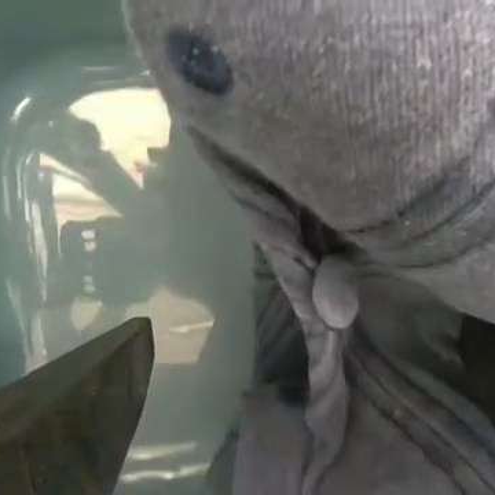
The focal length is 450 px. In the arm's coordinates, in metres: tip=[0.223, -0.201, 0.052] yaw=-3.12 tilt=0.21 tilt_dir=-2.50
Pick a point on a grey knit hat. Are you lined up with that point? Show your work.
Grey knit hat: at (437, 179)
Where the gripper would land: (301, 329)
Gap right in the image: about 0.002 m
Gap up in the image: about 0.039 m
Image right, in the arm's axes = (cos(yaw), sin(yaw)) = (cos(-3.12), sin(-3.12)) = (-1.000, -0.022)
Image up, in the arm's axes = (-sin(yaw), cos(yaw)) = (0.022, -1.000)
Move = gap right * image right + gap up * image up = 0.002 * (-1.000, -0.022) + 0.039 * (0.022, -1.000) = (-0.001, -0.039) m
Target = tip + move = (0.223, -0.201) + (-0.001, -0.039) = (0.222, -0.240) m
Length of the move = sqrt((-0.001)^2 + (-0.039)^2) = 0.039 m
Lined up (within 0.02 m)? 0.039 >= 0.02, so no
